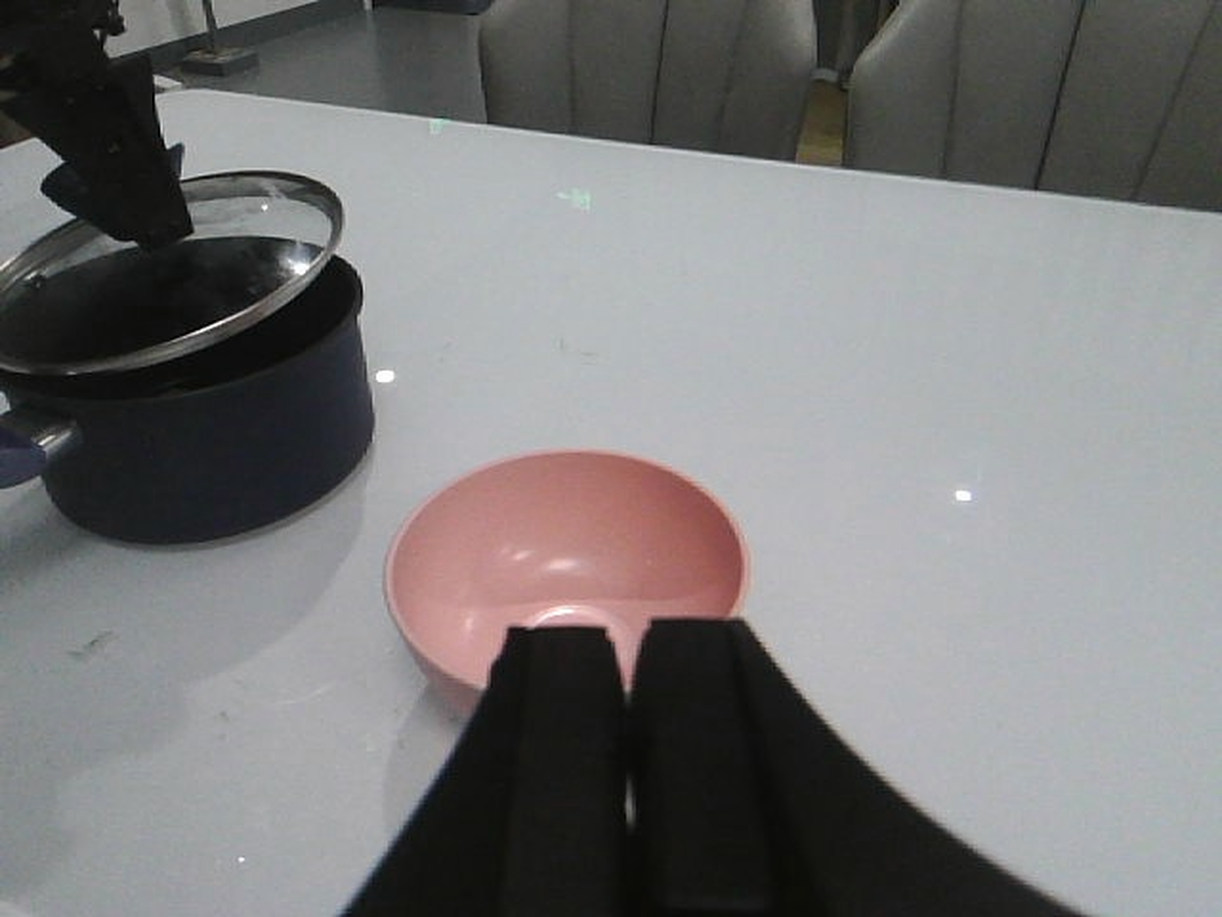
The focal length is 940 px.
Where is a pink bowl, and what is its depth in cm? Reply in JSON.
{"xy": [600, 539], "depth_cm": 40.8}
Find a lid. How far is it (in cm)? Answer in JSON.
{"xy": [90, 304], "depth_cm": 43.1}
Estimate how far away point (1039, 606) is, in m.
0.41
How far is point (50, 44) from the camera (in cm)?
35.5
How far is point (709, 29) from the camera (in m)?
1.27
